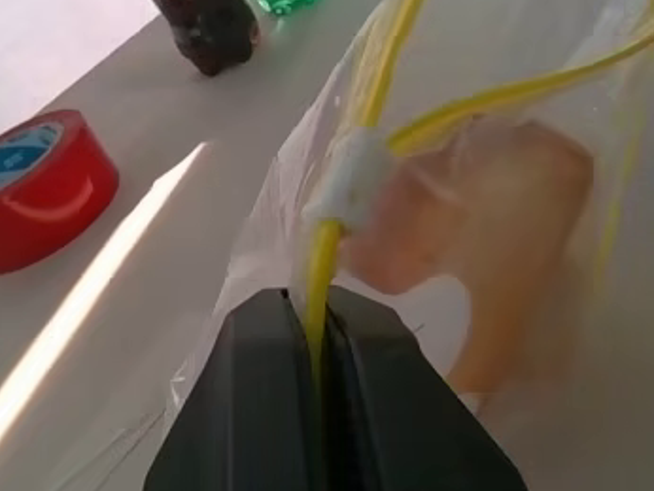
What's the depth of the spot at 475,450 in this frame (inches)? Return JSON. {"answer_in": 2.7}
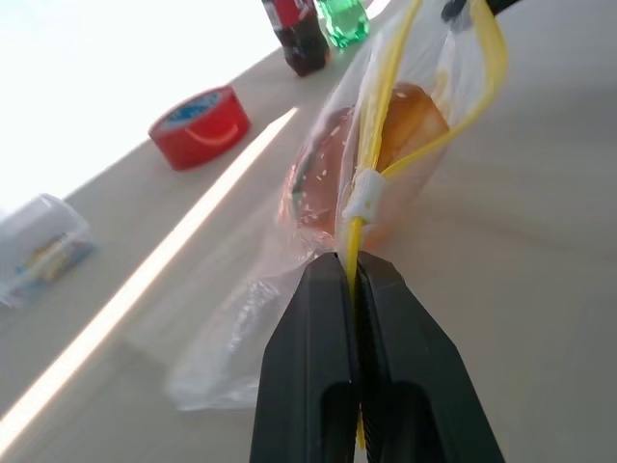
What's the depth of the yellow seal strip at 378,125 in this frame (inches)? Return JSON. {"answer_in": 4.1}
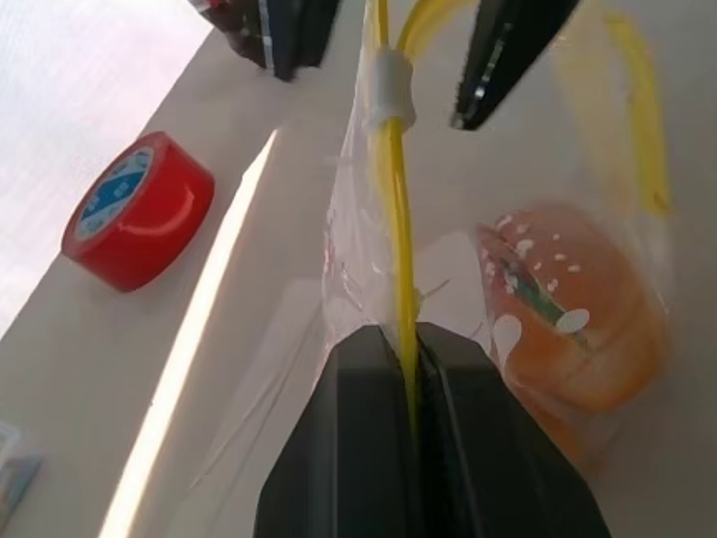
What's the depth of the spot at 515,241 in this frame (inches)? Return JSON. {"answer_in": 7.1}
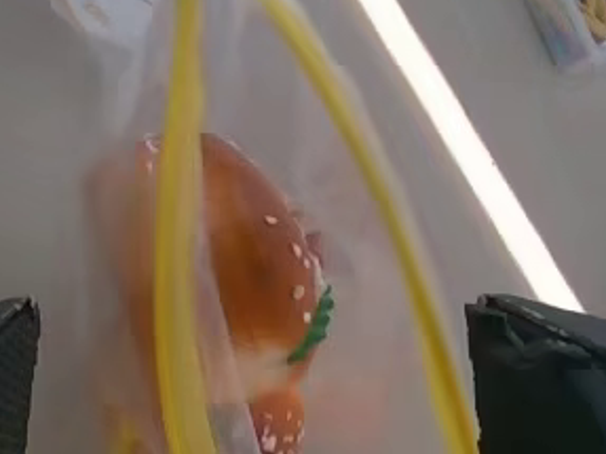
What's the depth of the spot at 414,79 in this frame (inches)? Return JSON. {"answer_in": 16.0}
